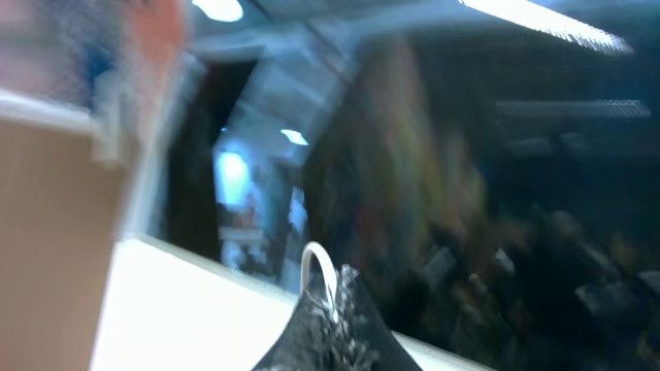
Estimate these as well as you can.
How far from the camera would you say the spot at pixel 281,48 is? 149.0cm.
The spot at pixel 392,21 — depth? 122.2cm.
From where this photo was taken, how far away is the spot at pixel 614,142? 74.1cm.
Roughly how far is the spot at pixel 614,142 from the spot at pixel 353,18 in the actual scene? 97.4cm.
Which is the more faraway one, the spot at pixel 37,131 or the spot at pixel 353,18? The spot at pixel 353,18.
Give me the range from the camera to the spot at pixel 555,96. 84.8cm.
